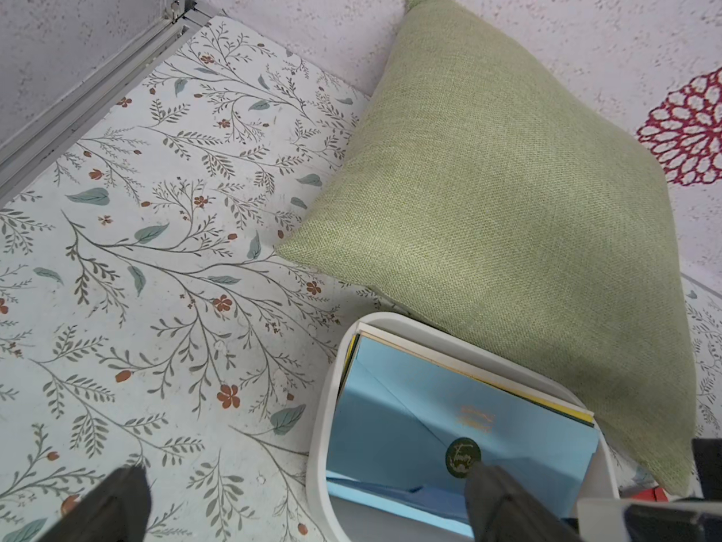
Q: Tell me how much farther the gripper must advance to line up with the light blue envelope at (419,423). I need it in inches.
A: In the pointing direction, the distance still to close between the jaws and the light blue envelope at (419,423) is 5.5 in.
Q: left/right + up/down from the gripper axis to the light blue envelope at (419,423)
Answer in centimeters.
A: To line the gripper up with the light blue envelope at (419,423) in its own frame, it should move 7.3 cm to the right and 13.2 cm down.
